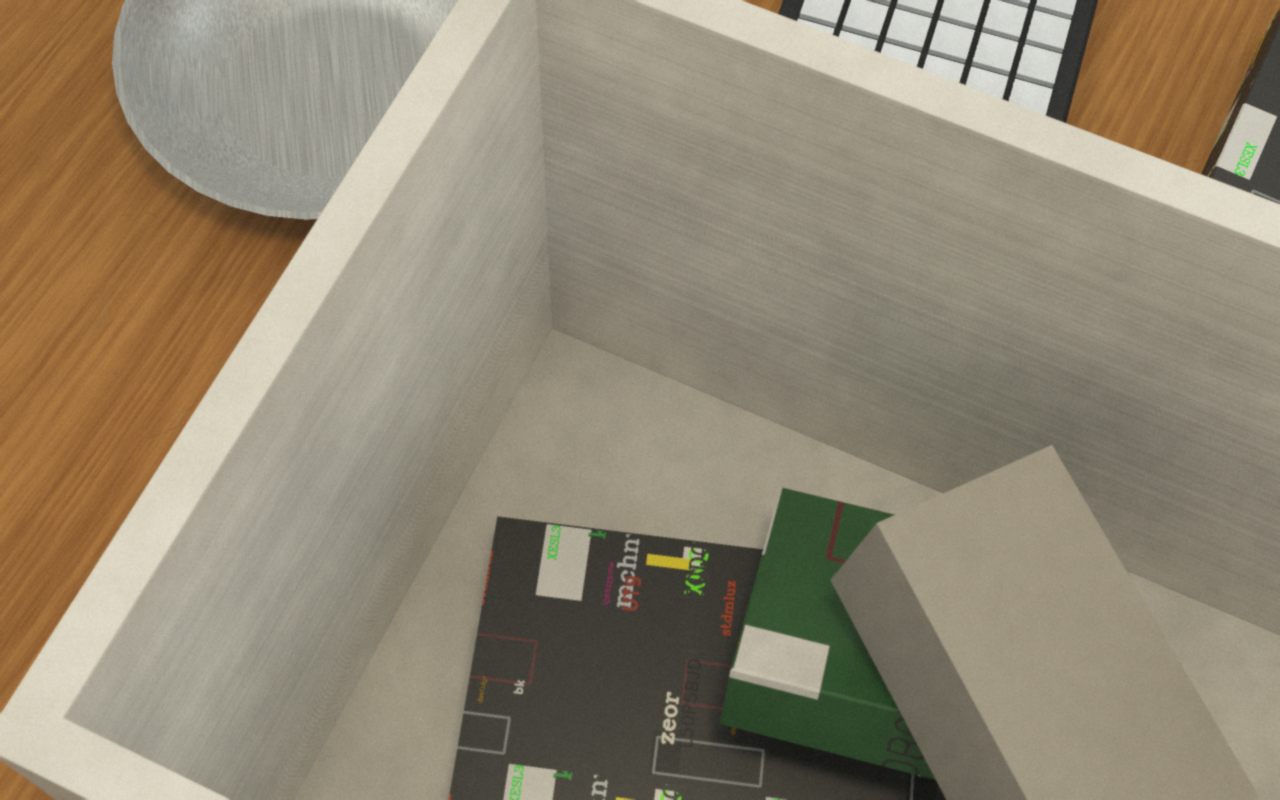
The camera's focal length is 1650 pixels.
<question>Which object lies further away from the lens, the bowl seen at <266, 90> or pixel <1237, 565>?</question>
<answer>The bowl seen at <266, 90>.</answer>
<question>Distance between the bowl seen at <266, 90> and pixel <347, 206> please
Answer in mm.</question>
<answer>299 millimeters.</answer>
<question>Could you work out the distance between pixel <1237, 565> and pixel <183, 105>? Answer in mm.</question>
<answer>449 millimeters.</answer>
<question>Check whether the distance from the camera to pixel <183, 105> exceeds 2000 millimeters.</question>
<answer>Nope.</answer>
<question>From where this photo was taken, how far away is pixel <418, 592>? Answer in mm.</question>
<answer>605 millimeters.</answer>
<question>Please tell me the depth of pixel <985, 467> as seen from the camera. Answer in mm.</question>
<answer>595 millimeters.</answer>
